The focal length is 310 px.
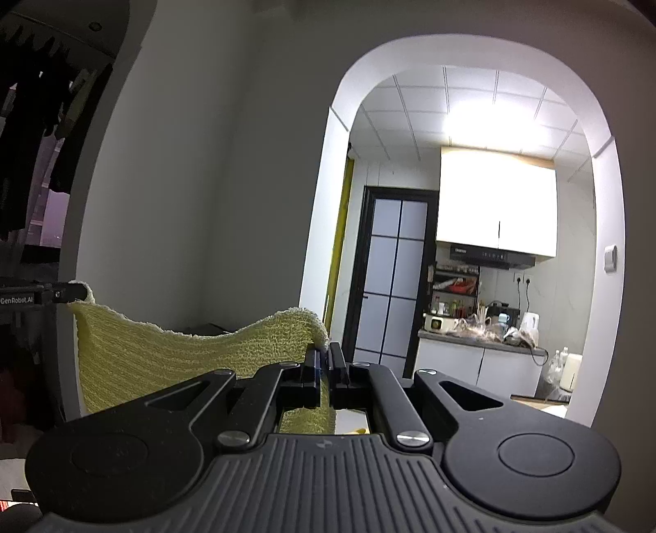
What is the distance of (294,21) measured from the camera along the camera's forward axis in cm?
117.6

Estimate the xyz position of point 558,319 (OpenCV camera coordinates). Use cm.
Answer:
(200.9, 35.8, 204.7)

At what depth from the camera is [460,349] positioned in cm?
193.6

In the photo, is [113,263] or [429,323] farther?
[429,323]

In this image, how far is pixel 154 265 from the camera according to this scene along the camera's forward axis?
1.003 m

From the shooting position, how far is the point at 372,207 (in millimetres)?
2835

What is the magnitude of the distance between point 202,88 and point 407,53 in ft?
2.991

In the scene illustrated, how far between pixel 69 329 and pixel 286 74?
4.473ft

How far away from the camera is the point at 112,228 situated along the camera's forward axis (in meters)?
0.814

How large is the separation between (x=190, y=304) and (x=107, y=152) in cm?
71.1

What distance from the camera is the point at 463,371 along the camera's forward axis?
1.918 meters

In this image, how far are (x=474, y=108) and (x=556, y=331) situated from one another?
1924 millimetres

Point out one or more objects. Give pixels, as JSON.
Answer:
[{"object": "towel", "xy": [184, 357]}]

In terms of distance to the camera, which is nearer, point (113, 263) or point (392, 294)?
point (113, 263)

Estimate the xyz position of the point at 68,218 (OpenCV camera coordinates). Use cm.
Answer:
(-89.7, -20.8, 76.3)

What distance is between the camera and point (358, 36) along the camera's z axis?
104.2 centimetres

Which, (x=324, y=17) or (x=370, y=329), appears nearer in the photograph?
(x=324, y=17)

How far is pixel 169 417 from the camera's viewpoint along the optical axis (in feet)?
0.186
